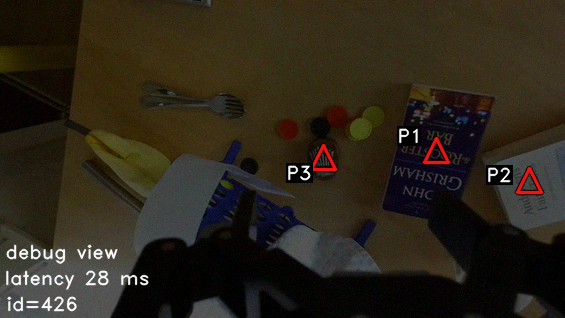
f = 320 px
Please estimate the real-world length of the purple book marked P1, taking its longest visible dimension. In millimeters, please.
189 millimeters.

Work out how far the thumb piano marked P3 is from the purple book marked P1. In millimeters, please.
It comes to 159 millimeters.

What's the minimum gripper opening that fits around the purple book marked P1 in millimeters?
105 millimeters wide.

